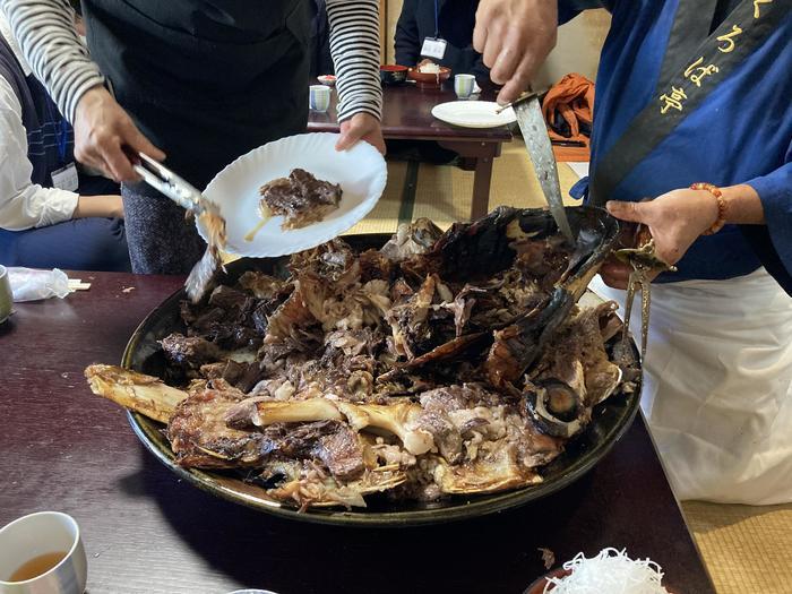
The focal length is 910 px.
Query: Is the white ceramic plate seen at (277, 164) at a shallower depth than the serving tongs seen at (196, 209)?
Result: No.
Query: closer one? the large black platter / pixel (244, 319)
Reply in plain English.
Result: Going with the large black platter.
Query: Estimate depth: pixel (10, 410). Roughly is fine. Reply in plain English.
Result: I'd estimate 1095mm.
Query: What is the depth value of pixel (742, 197)? Roughly is fine. Reply in plain English.
Result: Around 1110mm.
